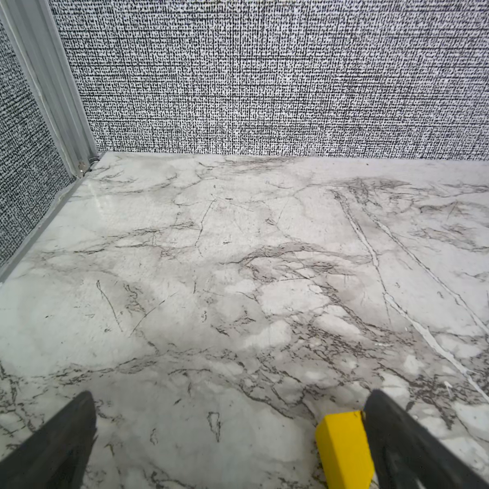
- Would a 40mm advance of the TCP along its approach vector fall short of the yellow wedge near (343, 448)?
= nope
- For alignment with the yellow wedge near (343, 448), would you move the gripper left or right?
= right
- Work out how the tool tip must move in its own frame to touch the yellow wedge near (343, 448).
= 60mm right / 58mm down / 20mm forward
